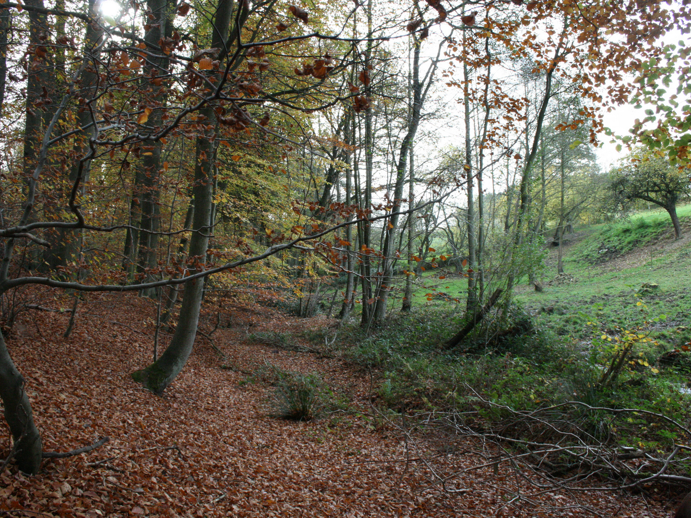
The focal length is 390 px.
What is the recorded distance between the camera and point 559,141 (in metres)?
16.7

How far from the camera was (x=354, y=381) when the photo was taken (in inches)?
325

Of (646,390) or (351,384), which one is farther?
(351,384)

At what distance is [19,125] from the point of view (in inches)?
389

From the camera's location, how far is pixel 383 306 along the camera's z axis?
452 inches

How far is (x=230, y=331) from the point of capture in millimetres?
11484

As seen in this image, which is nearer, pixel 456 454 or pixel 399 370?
pixel 456 454

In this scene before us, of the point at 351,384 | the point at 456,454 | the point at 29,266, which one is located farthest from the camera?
the point at 351,384

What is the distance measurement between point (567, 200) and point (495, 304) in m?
16.6

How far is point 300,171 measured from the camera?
1214 cm

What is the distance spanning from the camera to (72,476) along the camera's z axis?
2969 millimetres

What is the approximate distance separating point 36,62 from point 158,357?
5.31 meters

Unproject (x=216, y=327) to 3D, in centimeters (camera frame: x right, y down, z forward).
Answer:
(-307, 161, 921)

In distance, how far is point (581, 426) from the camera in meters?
4.89

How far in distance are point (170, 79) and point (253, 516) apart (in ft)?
13.8

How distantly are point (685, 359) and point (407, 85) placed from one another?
9.10 meters

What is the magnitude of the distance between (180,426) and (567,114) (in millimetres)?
14824

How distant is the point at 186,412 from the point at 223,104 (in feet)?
14.2

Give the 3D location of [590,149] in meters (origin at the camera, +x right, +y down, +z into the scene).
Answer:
(11.94, -5.36, 19.72)

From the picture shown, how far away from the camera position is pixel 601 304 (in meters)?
11.4

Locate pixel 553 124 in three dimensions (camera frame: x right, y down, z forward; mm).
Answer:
(8041, -5218, 15626)

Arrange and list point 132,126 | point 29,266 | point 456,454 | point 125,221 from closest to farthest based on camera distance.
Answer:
point 132,126, point 456,454, point 29,266, point 125,221

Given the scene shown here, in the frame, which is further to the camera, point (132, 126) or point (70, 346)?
point (70, 346)
